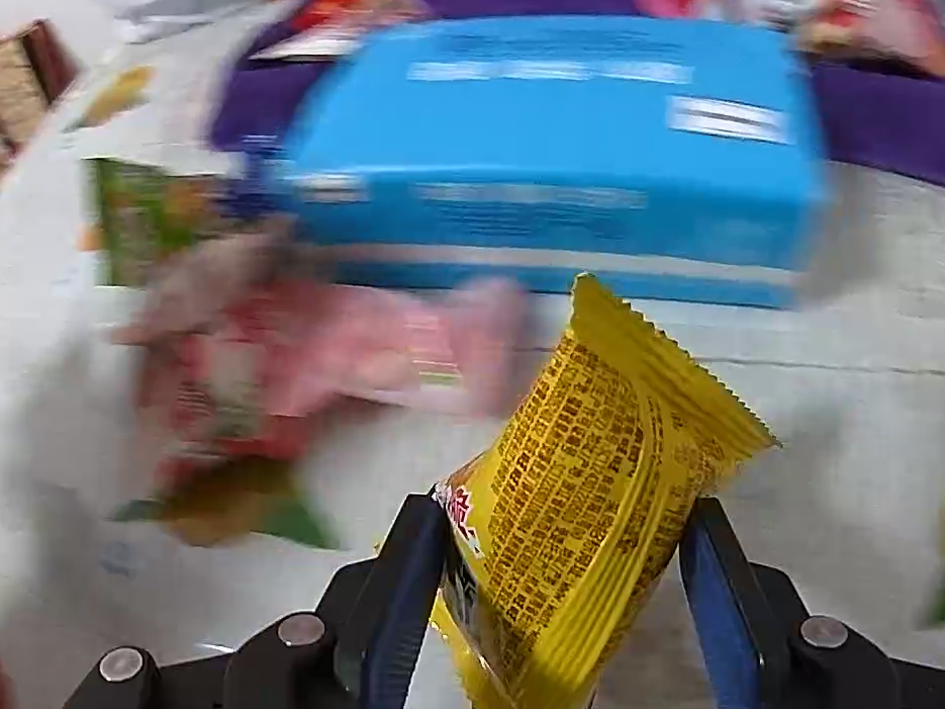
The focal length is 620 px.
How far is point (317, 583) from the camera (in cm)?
15.5
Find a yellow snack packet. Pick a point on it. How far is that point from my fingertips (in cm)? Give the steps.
Where the fingertips would meet: at (567, 526), depth ≈ 12.9 cm
Yellow snack packet: at (569, 513), depth ≈ 9.9 cm
Ahead = object depth - fingertip depth = 9.9 - 12.9 = -3.0 cm
Right of the fingertips ≈ 0.0 cm
Down from the fingertips ≈ -1.1 cm
Straight-line distance = √(ahead² + right² + down²) = √((-3.0)² + 0.0² + (-1.1)²) = 3.2 cm
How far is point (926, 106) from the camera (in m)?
0.20
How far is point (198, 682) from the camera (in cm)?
6.6
